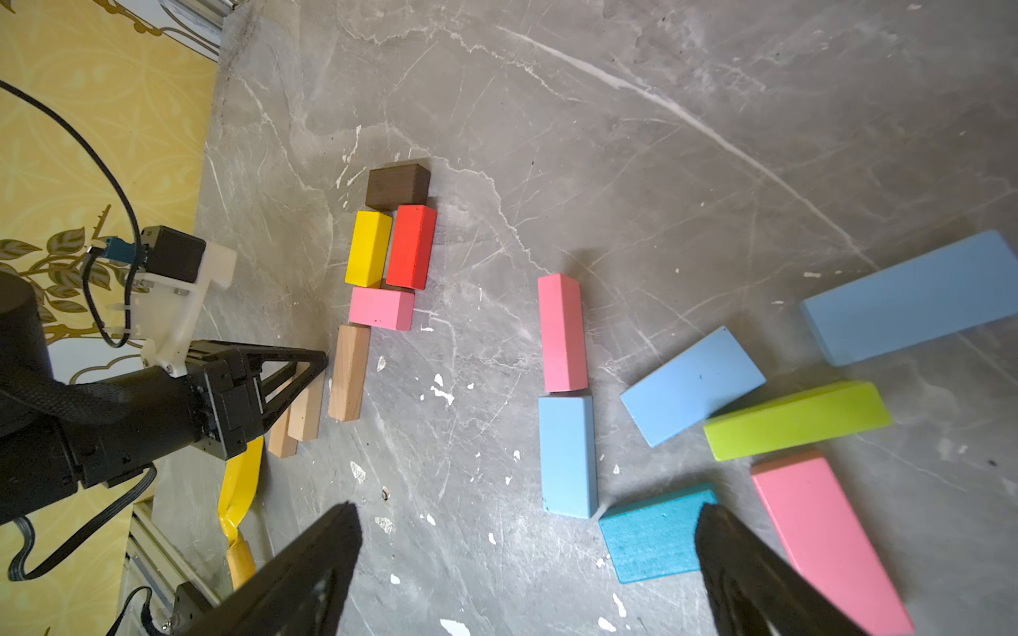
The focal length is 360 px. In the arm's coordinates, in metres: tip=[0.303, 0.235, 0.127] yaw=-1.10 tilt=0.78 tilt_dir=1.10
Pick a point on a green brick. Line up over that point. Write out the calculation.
Green brick: pixel (793, 422)
Where the gripper would land: (631, 447)
Error right in the image: about 0.070 m
Error up in the image: about 0.021 m
Image right, in the arm's axes = (cos(yaw), sin(yaw)) = (cos(-1.10), sin(-1.10)) = (0.454, -0.891)
Image up, in the arm's axes = (-sin(yaw), cos(yaw)) = (0.891, 0.454)
Move = error right * image right + error up * image up = 0.070 * (0.454, -0.891) + 0.021 * (0.891, 0.454) = (0.050, -0.053) m
New position = tip + move = (0.303, 0.235) + (0.050, -0.053) = (0.353, 0.182) m
Length of the move = sqrt(0.050^2 + (-0.053)^2) = 0.073 m
Lined up already (within 0.02 m)? 0.073 >= 0.02, so no
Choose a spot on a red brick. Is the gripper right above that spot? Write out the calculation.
Red brick: pixel (412, 248)
Where the gripper would land: (631, 447)
Error right in the image: about -0.157 m
Error up in the image: about 0.127 m
Image right, in the arm's axes = (cos(yaw), sin(yaw)) = (cos(-1.10), sin(-1.10)) = (0.454, -0.891)
Image up, in the arm's axes = (-sin(yaw), cos(yaw)) = (0.891, 0.454)
Move = error right * image right + error up * image up = -0.157 * (0.454, -0.891) + 0.127 * (0.891, 0.454) = (0.042, 0.198) m
New position = tip + move = (0.303, 0.235) + (0.042, 0.198) = (0.345, 0.433) m
Length of the move = sqrt(0.042^2 + 0.198^2) = 0.202 m
Lined up (within 0.02 m)? 0.202 >= 0.02, so no
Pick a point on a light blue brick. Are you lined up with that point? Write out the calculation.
Light blue brick: pixel (568, 455)
Where the gripper would land: (631, 447)
Error right in the image: about -0.031 m
Error up in the image: about -0.004 m
Image right, in the arm's axes = (cos(yaw), sin(yaw)) = (cos(-1.10), sin(-1.10)) = (0.454, -0.891)
Image up, in the arm's axes = (-sin(yaw), cos(yaw)) = (0.891, 0.454)
Move = error right * image right + error up * image up = -0.031 * (0.454, -0.891) + (-0.004) * (0.891, 0.454) = (-0.018, 0.026) m
New position = tip + move = (0.303, 0.235) + (-0.018, 0.026) = (0.285, 0.261) m
Length of the move = sqrt((-0.018)^2 + 0.026^2) = 0.032 m
Lined up (within 0.02 m)? 0.032 >= 0.02, so no
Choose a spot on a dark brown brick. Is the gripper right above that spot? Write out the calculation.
Dark brown brick: pixel (398, 186)
Where the gripper would land: (631, 447)
Error right in the image: about -0.173 m
Error up in the image: about 0.177 m
Image right, in the arm's axes = (cos(yaw), sin(yaw)) = (cos(-1.10), sin(-1.10)) = (0.454, -0.891)
Image up, in the arm's axes = (-sin(yaw), cos(yaw)) = (0.891, 0.454)
Move = error right * image right + error up * image up = -0.173 * (0.454, -0.891) + 0.177 * (0.891, 0.454) = (0.079, 0.235) m
New position = tip + move = (0.303, 0.235) + (0.079, 0.235) = (0.382, 0.470) m
Length of the move = sqrt(0.079^2 + 0.235^2) = 0.248 m
Lined up (within 0.02 m)? 0.248 >= 0.02, so no
